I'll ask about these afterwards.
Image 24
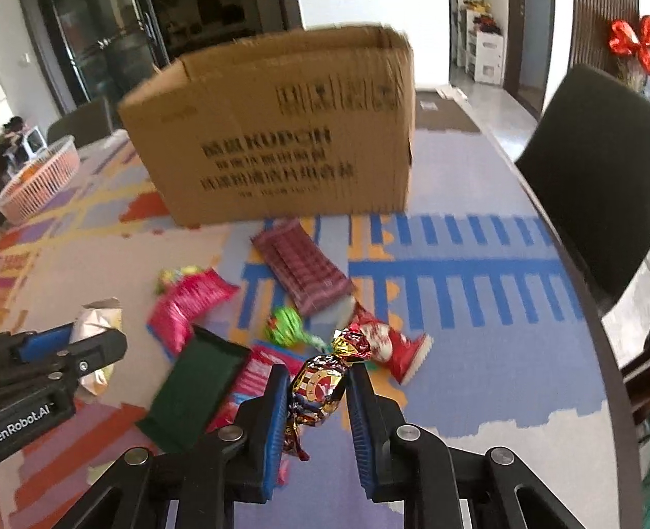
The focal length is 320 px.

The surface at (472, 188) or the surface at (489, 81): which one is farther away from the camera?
the surface at (489, 81)
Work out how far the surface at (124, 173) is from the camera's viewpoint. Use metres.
0.449m
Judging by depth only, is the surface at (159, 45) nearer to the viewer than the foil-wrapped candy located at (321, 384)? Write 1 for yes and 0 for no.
0
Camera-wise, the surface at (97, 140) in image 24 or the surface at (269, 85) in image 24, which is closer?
the surface at (269, 85) in image 24
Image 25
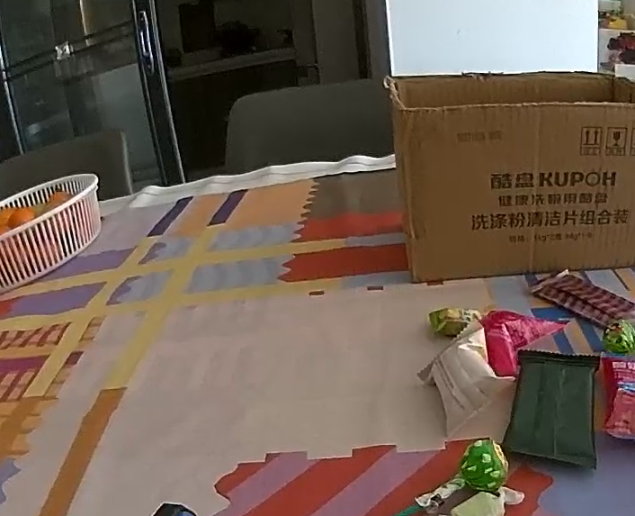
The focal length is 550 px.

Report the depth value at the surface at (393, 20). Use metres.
1.447m
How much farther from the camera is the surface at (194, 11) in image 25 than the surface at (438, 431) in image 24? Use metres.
3.446m
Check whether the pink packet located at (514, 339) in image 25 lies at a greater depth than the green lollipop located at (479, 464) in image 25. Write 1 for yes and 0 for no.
1
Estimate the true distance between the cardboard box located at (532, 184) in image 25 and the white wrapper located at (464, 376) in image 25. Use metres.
0.182m
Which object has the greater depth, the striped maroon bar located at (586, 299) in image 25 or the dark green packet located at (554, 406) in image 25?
the striped maroon bar
